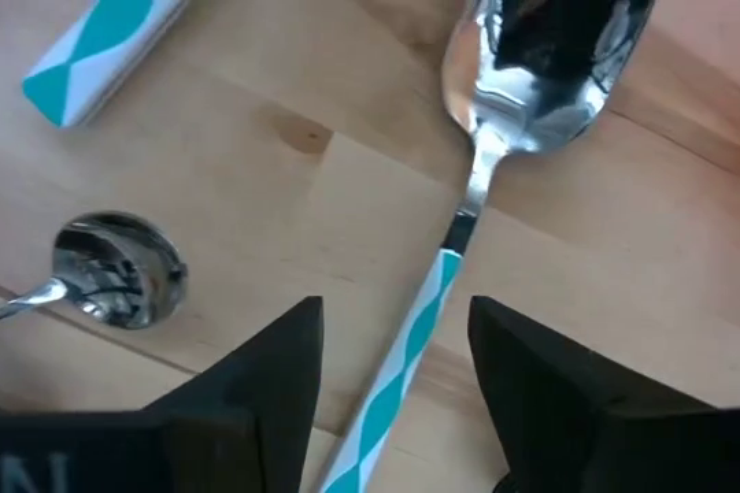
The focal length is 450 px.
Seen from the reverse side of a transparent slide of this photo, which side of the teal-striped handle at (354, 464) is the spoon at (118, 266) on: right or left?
Right
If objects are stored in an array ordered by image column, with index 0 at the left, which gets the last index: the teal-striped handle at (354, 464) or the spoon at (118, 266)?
The teal-striped handle
